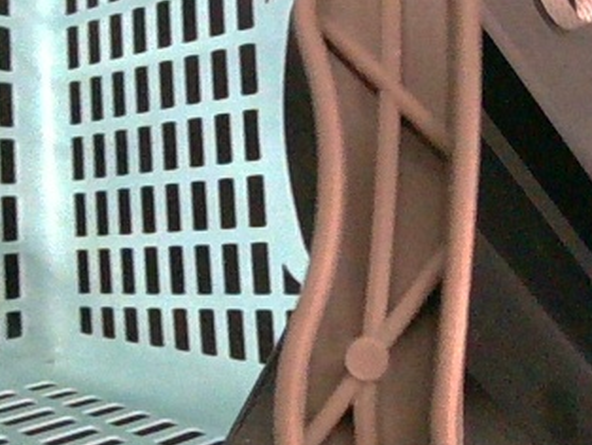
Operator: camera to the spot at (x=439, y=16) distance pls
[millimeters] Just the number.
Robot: 72
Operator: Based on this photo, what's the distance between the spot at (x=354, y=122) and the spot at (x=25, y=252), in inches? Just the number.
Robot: 11.8
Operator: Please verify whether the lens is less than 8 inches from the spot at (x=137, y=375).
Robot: No
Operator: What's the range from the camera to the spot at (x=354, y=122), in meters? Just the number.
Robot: 0.072
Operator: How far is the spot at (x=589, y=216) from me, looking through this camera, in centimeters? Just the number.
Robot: 87.9
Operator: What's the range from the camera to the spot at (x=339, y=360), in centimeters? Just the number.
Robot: 7.0
